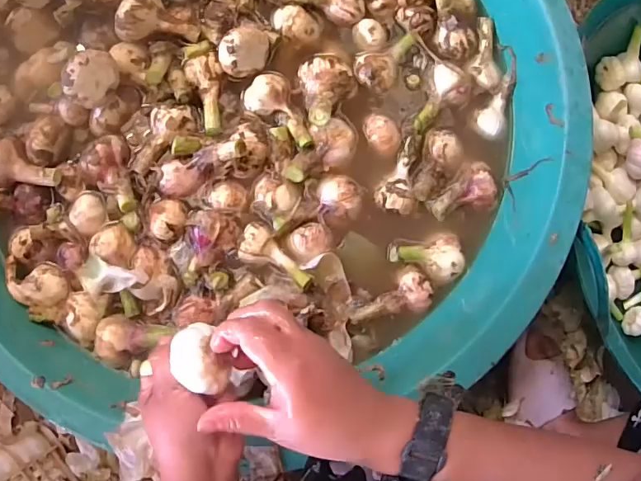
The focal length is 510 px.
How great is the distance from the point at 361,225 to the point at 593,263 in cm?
24.1

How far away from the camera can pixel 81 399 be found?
43.0 centimetres

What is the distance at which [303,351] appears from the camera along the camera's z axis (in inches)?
11.96

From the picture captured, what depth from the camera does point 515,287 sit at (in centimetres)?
43.6

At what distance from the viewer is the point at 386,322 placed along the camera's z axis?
51.9 centimetres

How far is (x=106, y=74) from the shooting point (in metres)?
0.467

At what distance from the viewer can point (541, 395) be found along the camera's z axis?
21.85 inches

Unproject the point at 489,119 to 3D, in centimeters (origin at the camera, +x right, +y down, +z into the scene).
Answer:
(19.3, -13.2, 53.5)

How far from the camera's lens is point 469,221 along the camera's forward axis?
535 mm

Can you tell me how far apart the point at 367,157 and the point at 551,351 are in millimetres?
336

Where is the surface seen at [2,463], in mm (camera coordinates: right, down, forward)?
(-376, 284, 489)

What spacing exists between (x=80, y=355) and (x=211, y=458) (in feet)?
0.790

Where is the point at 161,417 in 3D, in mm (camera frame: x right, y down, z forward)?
(-108, 126, 329)

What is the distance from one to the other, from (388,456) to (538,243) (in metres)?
0.248

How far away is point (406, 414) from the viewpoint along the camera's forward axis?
317 mm

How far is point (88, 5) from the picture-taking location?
478 mm
